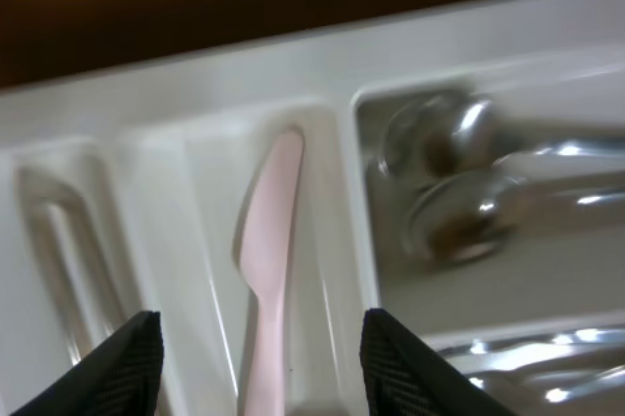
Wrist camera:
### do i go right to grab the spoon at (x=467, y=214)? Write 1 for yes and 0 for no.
1

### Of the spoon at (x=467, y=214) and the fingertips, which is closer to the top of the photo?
The spoon at (x=467, y=214).

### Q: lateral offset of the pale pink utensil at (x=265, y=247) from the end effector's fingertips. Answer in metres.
Right by 0.001m.

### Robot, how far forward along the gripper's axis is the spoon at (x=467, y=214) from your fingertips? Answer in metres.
0.086m.

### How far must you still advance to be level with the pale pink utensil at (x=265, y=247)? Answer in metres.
0.099m.

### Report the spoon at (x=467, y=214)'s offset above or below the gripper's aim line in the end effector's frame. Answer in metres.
Down by 0.020m.

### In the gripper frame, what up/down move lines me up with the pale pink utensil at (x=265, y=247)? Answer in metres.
Down by 0.046m.

